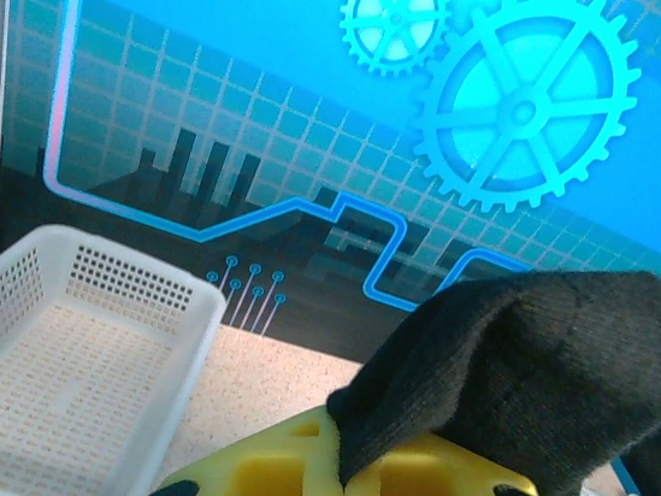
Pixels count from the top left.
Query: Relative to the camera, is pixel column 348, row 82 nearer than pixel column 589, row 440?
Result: No.
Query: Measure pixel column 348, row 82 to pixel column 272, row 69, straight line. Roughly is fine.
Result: 9cm.
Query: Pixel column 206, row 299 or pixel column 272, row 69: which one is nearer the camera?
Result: Pixel column 272, row 69.
